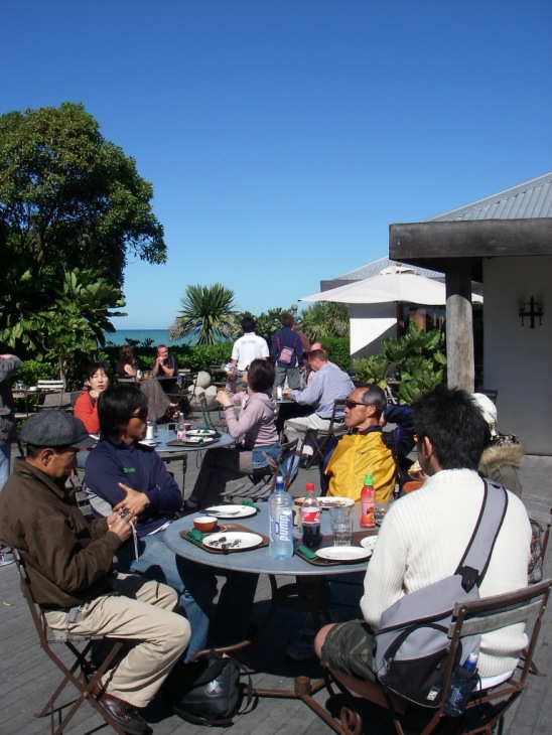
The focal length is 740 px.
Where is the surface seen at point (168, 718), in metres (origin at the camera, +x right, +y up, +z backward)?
(-0.51, -1.67, -3.49)

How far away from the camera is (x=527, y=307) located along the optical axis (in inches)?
384

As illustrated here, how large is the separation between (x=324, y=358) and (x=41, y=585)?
21.4 ft

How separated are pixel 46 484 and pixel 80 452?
341 cm

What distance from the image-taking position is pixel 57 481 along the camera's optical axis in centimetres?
338

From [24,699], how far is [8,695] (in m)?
0.11

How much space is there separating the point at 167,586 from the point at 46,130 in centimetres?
1717

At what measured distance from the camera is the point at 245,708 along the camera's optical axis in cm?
354

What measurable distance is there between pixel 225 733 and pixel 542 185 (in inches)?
385

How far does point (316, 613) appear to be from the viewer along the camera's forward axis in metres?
3.75

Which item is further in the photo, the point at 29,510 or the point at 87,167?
the point at 87,167

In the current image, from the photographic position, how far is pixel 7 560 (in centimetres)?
592

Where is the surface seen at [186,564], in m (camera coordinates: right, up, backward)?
(-0.45, -0.99, -3.70)

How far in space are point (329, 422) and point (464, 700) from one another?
631 centimetres

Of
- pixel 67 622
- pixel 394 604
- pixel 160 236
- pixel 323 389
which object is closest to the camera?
pixel 394 604

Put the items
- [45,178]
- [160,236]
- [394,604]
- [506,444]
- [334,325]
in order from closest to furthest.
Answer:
1. [394,604]
2. [506,444]
3. [45,178]
4. [160,236]
5. [334,325]

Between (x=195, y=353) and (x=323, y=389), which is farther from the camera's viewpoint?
(x=195, y=353)

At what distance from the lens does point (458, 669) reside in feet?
8.20

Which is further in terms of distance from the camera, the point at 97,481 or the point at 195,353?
the point at 195,353

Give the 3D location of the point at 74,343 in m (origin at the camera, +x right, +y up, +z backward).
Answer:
(-4.02, 0.47, -14.63)

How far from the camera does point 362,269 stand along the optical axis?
2789cm

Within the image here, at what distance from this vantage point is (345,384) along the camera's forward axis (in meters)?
8.88

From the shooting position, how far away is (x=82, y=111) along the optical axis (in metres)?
19.0
